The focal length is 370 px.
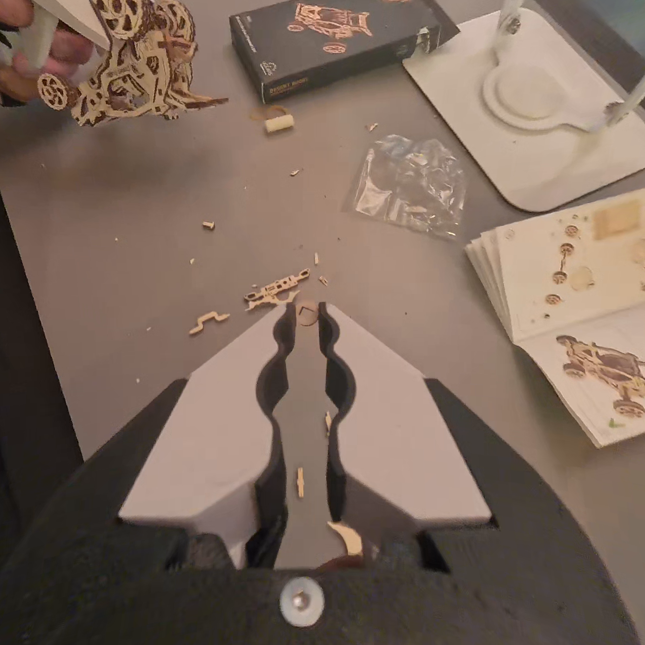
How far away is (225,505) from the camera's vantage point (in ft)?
0.21

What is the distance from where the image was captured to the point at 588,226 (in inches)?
11.20

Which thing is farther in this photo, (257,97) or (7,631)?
(257,97)

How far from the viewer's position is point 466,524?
63mm

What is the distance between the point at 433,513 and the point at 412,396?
30mm

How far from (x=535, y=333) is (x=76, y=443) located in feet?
1.13

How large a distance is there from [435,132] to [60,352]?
372 mm

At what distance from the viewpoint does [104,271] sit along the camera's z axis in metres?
0.29

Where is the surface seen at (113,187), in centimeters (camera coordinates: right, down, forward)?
(-18.1, -11.5, 32.4)

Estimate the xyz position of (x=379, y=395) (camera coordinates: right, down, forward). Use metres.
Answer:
(0.013, 0.018, 0.089)

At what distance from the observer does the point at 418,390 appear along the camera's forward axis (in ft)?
0.30

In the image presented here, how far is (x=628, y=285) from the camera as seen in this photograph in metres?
0.30

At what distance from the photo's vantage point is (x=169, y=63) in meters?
0.27

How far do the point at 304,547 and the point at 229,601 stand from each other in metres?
0.22

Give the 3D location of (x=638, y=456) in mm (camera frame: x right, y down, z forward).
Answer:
(221, 95, 267)

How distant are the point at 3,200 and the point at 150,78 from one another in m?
0.17

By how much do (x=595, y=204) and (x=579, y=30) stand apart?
0.27 metres

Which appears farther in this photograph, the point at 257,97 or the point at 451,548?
the point at 257,97

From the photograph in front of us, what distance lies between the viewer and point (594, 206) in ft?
0.93

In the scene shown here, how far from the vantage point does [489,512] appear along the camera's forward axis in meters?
0.06
